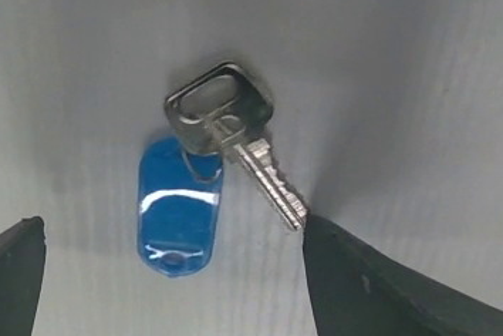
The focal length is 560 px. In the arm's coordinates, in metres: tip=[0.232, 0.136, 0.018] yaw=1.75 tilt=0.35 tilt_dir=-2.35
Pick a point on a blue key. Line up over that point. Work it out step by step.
Blue key: pixel (181, 182)
Going straight down, the gripper lands at: (174, 220)
Offset right in the picture ≈ 0.002 m
Offset up in the picture ≈ 0.012 m
Picture right, in the arm's axes = (cos(yaw), sin(yaw)) = (cos(1.75), sin(1.75)) = (-0.178, 0.984)
Picture up, in the arm's axes = (-sin(yaw), cos(yaw)) = (-0.984, -0.178)
Move = offset right · picture right + offset up · picture up = 0.002 · (-0.178, 0.984) + 0.012 · (-0.984, -0.178) = (-0.012, 0.000) m
Goal = tip + move = (0.232, 0.136) + (-0.012, 0.000) = (0.220, 0.136) m
Length of the move = √((-0.012)² + 0.000²) = 0.012 m
Lined up before moving (within 0.02 m)? 0.012 < 0.02, so yes
